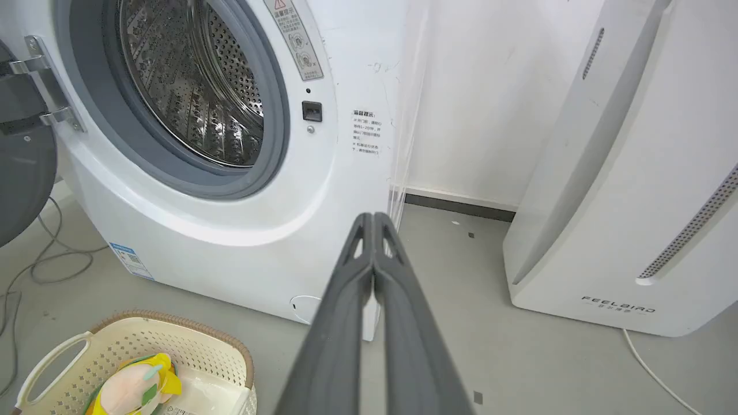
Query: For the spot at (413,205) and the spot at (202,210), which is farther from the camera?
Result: The spot at (413,205)
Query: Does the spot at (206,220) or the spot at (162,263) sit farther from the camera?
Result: The spot at (162,263)
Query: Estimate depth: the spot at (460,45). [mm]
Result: 667 mm
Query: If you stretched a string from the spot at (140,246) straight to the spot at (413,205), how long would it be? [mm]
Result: 741 mm
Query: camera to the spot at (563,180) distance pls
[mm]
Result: 507 mm
